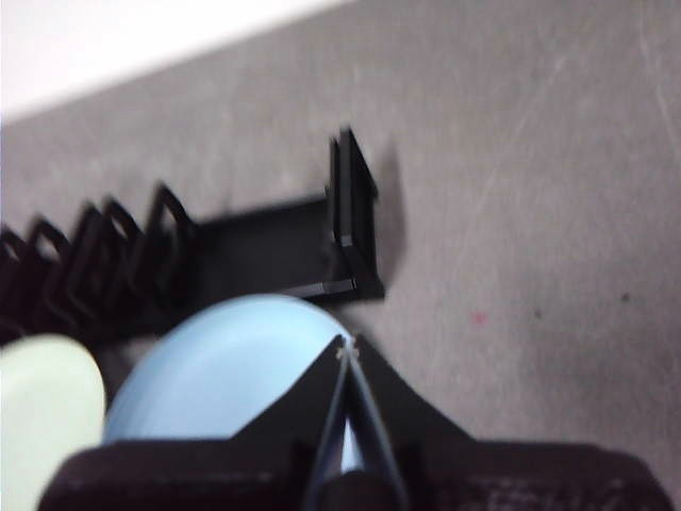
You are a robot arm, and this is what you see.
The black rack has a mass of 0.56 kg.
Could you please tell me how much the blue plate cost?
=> Can't tell from the photo
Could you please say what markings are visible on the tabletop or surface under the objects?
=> Small spots and faint streaks
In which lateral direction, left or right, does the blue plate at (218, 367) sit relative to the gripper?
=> left
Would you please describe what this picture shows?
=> A dark gripper is above a blue plate, with a pale yellowish-green plate and a black slotted rack nearby on a grey surface.
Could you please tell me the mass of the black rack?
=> The black rack has a mass of 0.56 kg.
